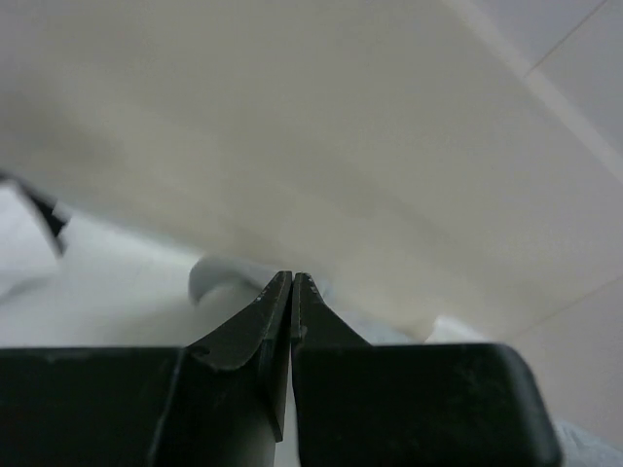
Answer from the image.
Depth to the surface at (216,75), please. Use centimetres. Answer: Approximately 49 cm.
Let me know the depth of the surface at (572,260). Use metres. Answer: 0.75 m, roughly.
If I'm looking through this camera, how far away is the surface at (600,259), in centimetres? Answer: Depth: 75 cm.
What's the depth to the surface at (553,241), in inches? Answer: I'd say 28 in.
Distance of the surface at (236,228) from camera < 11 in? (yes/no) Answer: No.
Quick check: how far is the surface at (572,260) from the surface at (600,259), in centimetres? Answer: Straight line: 5 cm.
